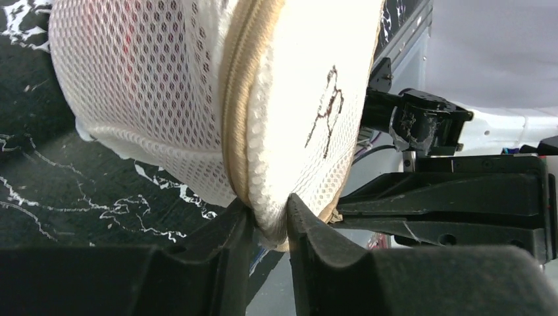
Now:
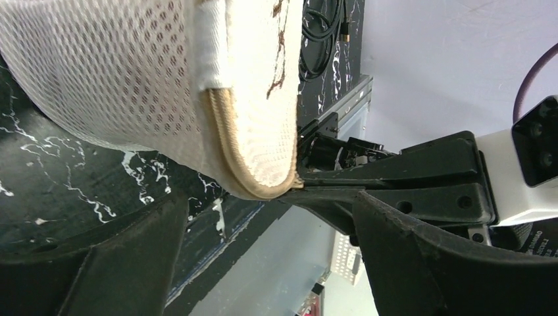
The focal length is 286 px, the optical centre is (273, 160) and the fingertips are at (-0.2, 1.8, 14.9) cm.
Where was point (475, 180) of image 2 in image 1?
[534, 222]
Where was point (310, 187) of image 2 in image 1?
[350, 220]
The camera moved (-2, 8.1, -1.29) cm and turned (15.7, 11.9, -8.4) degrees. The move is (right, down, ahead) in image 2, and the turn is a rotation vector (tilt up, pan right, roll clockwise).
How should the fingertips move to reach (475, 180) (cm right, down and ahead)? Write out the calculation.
In image 1: (534, 222)
Lens distortion: small
With the camera's turn undone = (534, 222) rotated by (-15.7, -11.9, 8.4) degrees = (447, 328)
Disparity in y = 328 - 180 = 148 px
Pixels from centre = 328 - 160 = 168 px
Depth = (focal length * move down - pixels from centre * move ahead) / disparity = (286 * 8.1 - 168 * (-1.29)) / 148 = (2316.6 - (-216.72)) / 148 = 2533.32 / 148 = 17.1 cm
Right of the camera ≈ 12.2 cm
Down from the camera ≈ 1.2 cm
From the fingertips = (right, down, depth) - fingertips = (12.2, 1.2, 17.1) - (-0.2, 1.8, 14.9) = (12.4, -0.6, 2.2) cm
Would the fingertips close on that exact spot? no
